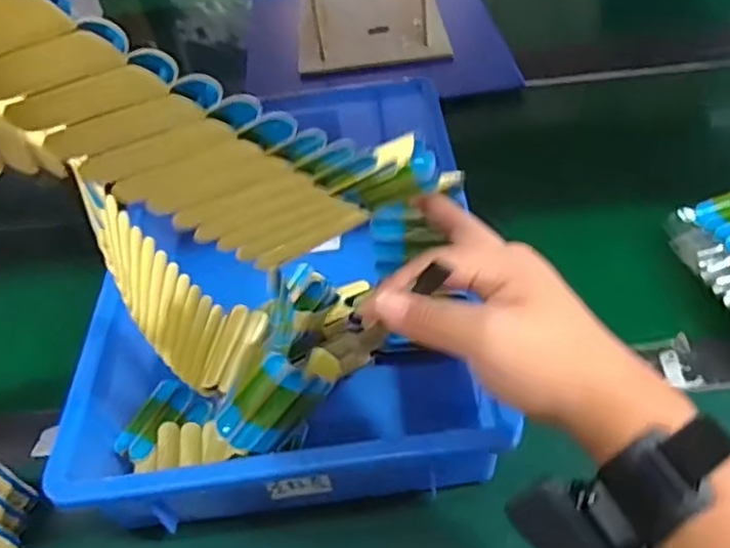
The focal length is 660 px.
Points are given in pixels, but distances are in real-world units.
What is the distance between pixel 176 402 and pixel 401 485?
0.583 ft

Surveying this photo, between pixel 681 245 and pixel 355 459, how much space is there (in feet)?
1.123

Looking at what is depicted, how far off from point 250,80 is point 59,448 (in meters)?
0.596

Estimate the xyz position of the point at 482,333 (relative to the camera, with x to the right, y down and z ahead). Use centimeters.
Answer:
(5.3, 2.6, 29.2)

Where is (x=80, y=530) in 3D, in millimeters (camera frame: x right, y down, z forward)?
(-193, 175, 468)

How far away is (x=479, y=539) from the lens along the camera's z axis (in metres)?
0.426

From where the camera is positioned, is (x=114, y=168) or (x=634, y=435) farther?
(x=634, y=435)

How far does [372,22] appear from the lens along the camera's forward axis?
933mm

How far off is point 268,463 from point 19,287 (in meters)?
0.439

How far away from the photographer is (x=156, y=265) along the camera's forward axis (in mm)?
417

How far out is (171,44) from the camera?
4.236 feet

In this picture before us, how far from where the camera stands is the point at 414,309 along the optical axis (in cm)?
31.9

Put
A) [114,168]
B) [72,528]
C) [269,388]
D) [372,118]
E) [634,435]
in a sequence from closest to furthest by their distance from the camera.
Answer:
[114,168]
[634,435]
[269,388]
[72,528]
[372,118]

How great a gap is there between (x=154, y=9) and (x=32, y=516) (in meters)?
1.011

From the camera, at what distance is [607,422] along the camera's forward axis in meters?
0.281

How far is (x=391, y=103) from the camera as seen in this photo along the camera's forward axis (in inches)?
27.59

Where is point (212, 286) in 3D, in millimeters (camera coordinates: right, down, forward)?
(-124, 10, 552)

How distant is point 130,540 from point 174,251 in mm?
206

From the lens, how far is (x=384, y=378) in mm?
519

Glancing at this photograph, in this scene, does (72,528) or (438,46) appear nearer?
(72,528)

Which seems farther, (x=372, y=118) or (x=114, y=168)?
(x=372, y=118)

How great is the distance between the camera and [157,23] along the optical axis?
1.249 meters

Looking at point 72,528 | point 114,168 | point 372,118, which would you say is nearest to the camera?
point 114,168
